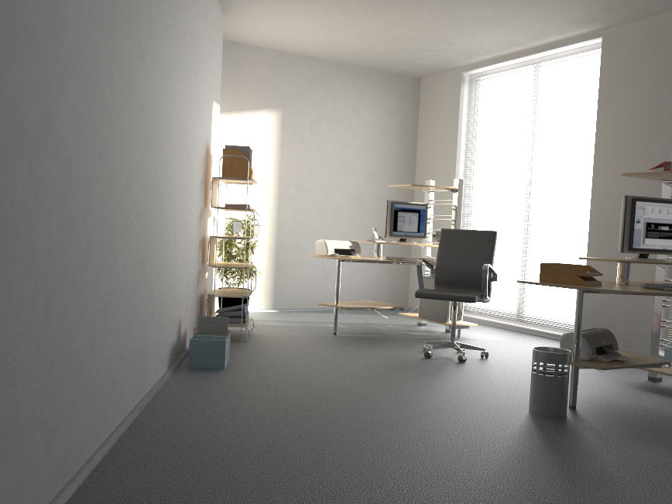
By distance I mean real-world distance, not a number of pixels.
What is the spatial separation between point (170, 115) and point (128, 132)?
3.42 feet

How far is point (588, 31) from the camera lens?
258 inches

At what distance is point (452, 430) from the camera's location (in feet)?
11.4

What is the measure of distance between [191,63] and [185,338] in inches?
78.5

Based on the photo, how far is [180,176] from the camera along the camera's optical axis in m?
4.62

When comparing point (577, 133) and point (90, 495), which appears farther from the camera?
point (577, 133)

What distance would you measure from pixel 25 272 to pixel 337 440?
5.68ft

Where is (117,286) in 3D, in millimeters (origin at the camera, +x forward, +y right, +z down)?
(3060, -973, 152)

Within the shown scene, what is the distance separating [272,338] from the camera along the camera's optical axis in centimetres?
605

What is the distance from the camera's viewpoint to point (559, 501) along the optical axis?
2588 millimetres

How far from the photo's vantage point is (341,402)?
393cm

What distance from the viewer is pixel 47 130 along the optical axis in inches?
84.0

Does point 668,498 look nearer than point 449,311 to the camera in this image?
Yes

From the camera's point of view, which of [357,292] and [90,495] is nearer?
[90,495]

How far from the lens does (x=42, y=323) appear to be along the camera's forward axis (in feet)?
7.08

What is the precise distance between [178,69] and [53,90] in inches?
89.7

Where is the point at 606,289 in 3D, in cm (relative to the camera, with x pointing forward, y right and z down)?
(386, 153, 21)

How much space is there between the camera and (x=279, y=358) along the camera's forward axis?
5140 mm

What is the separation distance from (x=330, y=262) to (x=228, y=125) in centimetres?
204

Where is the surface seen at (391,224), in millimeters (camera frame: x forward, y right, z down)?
(6843, 552, -277)

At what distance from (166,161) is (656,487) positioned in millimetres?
3048

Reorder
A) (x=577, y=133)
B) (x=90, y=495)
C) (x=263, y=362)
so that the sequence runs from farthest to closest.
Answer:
(x=577, y=133), (x=263, y=362), (x=90, y=495)

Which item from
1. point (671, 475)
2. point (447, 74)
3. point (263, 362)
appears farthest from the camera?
point (447, 74)
